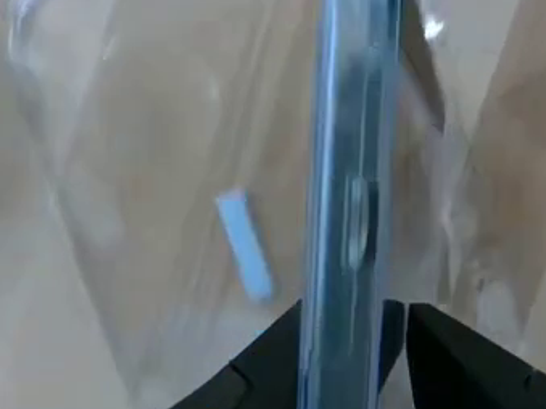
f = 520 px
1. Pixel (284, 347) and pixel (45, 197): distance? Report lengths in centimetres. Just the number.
13.8
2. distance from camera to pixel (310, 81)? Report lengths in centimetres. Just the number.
18.7
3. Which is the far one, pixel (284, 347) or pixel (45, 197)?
pixel (45, 197)
